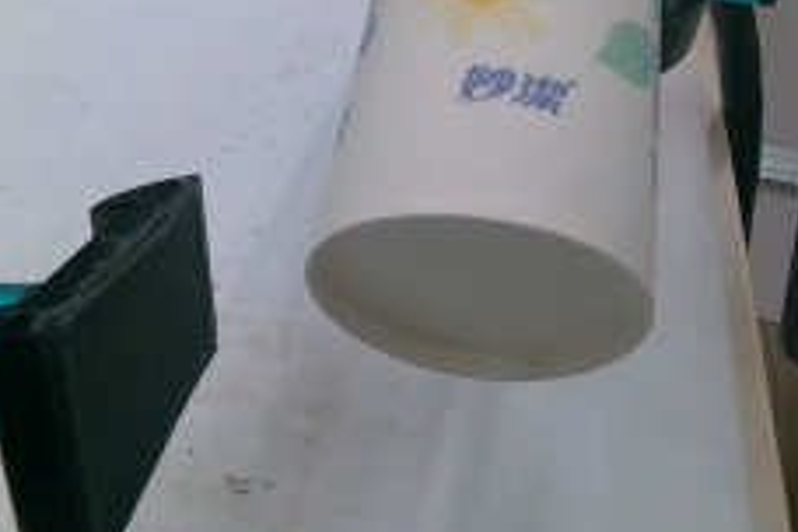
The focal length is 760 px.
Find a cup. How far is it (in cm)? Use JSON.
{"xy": [477, 264], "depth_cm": 11.0}
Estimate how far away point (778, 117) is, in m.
1.361
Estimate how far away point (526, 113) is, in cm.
10.8
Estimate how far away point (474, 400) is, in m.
0.264
